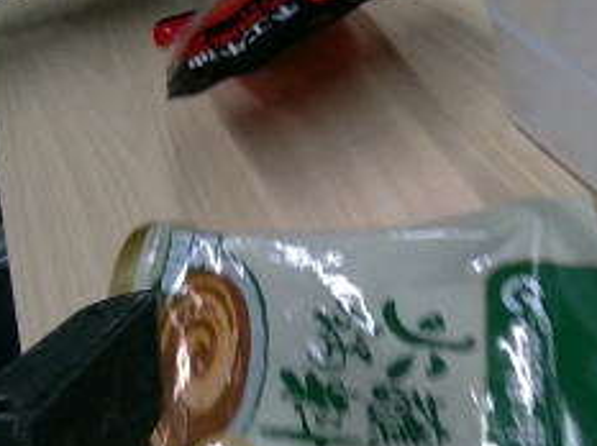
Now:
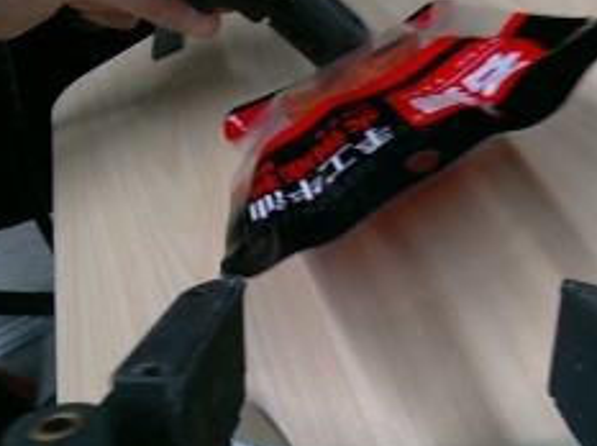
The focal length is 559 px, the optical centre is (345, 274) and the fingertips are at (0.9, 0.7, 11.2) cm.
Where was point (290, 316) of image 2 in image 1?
[216, 170]
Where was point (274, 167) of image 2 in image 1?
[206, 38]
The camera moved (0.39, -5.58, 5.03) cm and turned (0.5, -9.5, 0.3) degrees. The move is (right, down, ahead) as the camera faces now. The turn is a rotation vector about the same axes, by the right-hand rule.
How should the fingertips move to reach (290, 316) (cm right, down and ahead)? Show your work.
Same point in image 1: (216, 170)
Lens distortion: small
Corrected for the turn = (216, 170) rotated by (-0.5, 9.5, -0.3) degrees = (310, 178)
Parallax in y = 178 - 316 = -138 px
Pixels from centre = 178 - 274 = -96 px
Depth = (focal length * move down - pixels from centre * move ahead) / parallax = (559 * (-5.58) - (-96) * 5.03) / (-138) = (-3119.22 - (-482.88)) / (-138) = -2636.34 / (-138) = 19.1 cm
Right of the camera = (x - centre x) * depth / focal length = (290 - 345) * 19.1 / 559 = -1.9 cm
Down from the camera = (y - centre y) * depth / focal length = (316 - 274) * 19.1 / 559 = 1.4 cm
From the fingertips = (right, down, depth) - fingertips = (-1.9, 1.4, 19.1) - (0.9, 0.7, 11.2) = (-2.8, 0.7, 7.9) cm
Between the fingers? no
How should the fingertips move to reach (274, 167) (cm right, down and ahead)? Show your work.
Same point in image 1: (206, 38)
Lens distortion: small
Corrected for the turn = (206, 38) rotated by (-0.5, 9.5, -0.3) degrees = (301, 50)
Parallax in y = 50 - 167 = -117 px
Pixels from centre = 50 - 274 = -224 px
Depth = (focal length * move down - pixels from centre * move ahead) / parallax = (559 * (-5.58) - (-224) * 5.03) / (-117) = (-3119.22 - (-1126.72)) / (-117) = -1992.5 / (-117) = 17.0 cm
Right of the camera = (x - centre x) * depth / focal length = (274 - 345) * 17.0 / 559 = -2.2 cm
Down from the camera = (y - centre y) * depth / focal length = (167 - 274) * 17.0 / 559 = -3.3 cm
From the fingertips = (right, down, depth) - fingertips = (-2.2, -3.3, 17.0) - (0.9, 0.7, 11.2) = (-3.1, -4.0, 5.8) cm
Between the fingers? no
